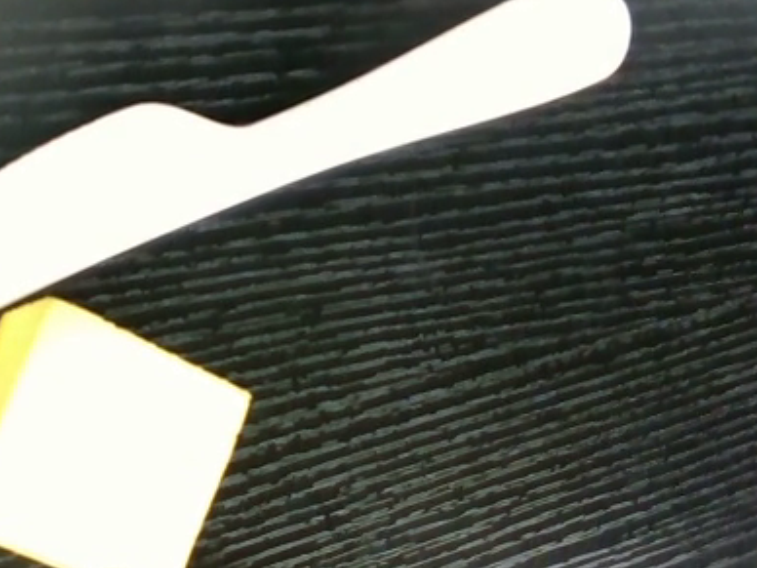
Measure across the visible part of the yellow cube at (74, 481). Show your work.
Real size ≈ 3.5 cm
Edges: (38, 558), (142, 340)
Size in pixels = √((142 − 38)² + (558 − 340)²) = 242 px
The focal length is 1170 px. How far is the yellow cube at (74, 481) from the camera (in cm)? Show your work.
Distance from the camera = focal length × real size / size in pixels = 1170 × 3.5 / 242 = 16.9 cm
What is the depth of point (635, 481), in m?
0.259
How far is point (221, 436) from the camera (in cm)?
17.7
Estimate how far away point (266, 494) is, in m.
0.221
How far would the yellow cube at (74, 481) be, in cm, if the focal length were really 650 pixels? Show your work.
Distance from the camera = focal length × real size / size in pixels = 650 × 3.5 / 242 = 9.4 cm
